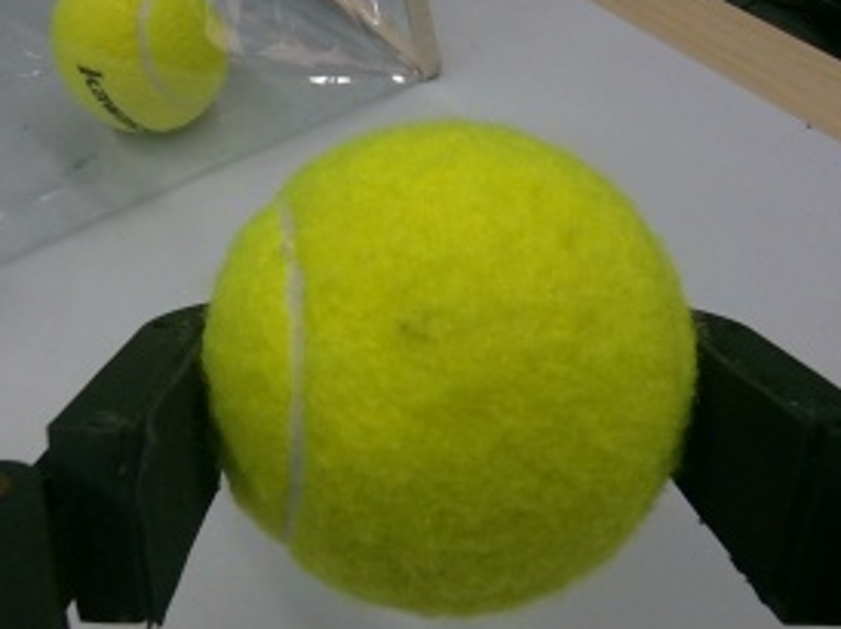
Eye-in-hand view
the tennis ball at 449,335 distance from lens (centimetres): 6.9
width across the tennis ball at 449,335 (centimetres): 5.8
